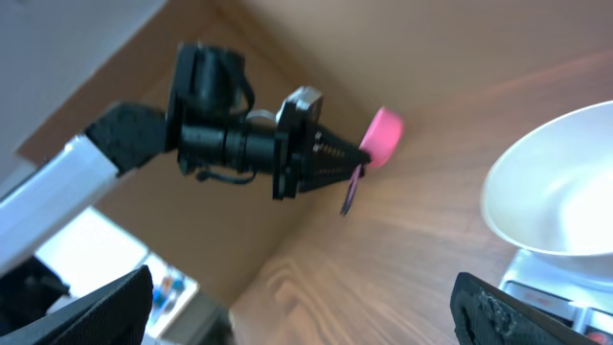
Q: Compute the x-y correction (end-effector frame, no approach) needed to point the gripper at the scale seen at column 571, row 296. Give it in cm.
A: right by 23.9 cm, down by 14.5 cm
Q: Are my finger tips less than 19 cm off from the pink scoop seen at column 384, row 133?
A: no
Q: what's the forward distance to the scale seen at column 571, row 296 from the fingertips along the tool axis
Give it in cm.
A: roughly 13.5 cm
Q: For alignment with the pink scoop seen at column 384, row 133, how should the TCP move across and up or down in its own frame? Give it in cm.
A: right by 8.9 cm, down by 3.4 cm
